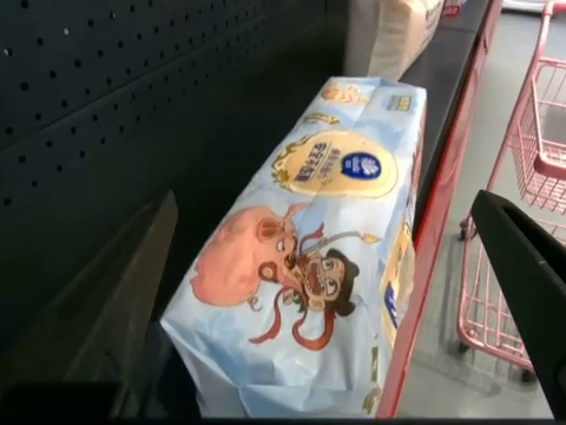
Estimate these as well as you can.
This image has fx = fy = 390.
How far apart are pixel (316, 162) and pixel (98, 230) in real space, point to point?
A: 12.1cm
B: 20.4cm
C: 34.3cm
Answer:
B
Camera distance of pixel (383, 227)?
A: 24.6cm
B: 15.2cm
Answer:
B
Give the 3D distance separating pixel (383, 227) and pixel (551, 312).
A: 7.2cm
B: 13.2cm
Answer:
A
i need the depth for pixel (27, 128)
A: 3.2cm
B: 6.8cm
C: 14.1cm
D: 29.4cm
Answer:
D
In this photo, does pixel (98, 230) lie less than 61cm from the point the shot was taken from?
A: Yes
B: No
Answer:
A
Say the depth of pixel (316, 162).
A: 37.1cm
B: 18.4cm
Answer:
B
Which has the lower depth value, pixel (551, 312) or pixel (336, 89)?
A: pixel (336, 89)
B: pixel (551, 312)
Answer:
B
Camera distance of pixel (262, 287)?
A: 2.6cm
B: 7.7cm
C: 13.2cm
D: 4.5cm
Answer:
C
